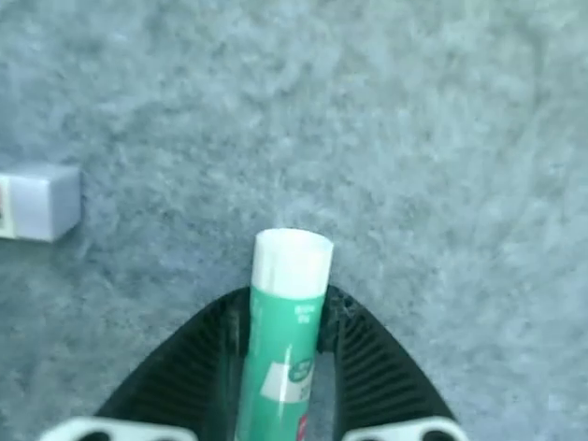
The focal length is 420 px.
depth at the green glue stick near (286, 347) (millimeters) = 107
the point at (372, 403) range from camera (millimeters) = 83
distance from camera to the point at (390, 287) (millimeters) = 118
the point at (70, 296) camera depth (millimeters) = 123
3D dist the point at (372, 403) to the point at (70, 296) (millimeters) = 90
camera range to the point at (13, 415) (millimeters) = 138
